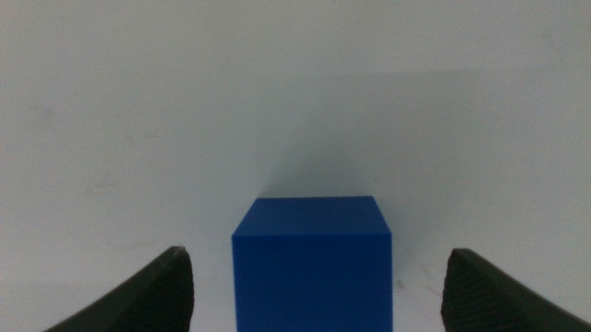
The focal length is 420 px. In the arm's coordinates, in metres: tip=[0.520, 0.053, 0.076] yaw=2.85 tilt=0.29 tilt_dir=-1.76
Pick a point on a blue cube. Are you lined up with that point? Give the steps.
Blue cube: at (312, 243)
Going straight down, the gripper lands at: (314, 266)
Gap right in the picture ≈ -0.001 m
Gap up in the picture ≈ 0.008 m
Picture right, in the arm's axes = (cos(yaw), sin(yaw)) = (cos(2.85), sin(2.85)) = (-0.958, 0.287)
Picture up, in the arm's axes = (-sin(yaw), cos(yaw)) = (-0.287, -0.958)
Move = gap right * picture right + gap up * picture up = -0.001 * (-0.958, 0.287) + 0.008 * (-0.287, -0.958) = (-0.001, -0.008) m
Goal = tip + move = (0.520, 0.053) + (-0.001, -0.008) = (0.519, 0.045) m
Distance to move = sqrt((-0.001)^2 + (-0.008)^2) = 0.008 m
Lined up (within 0.02 m)? 0.008 < 0.02, so yes
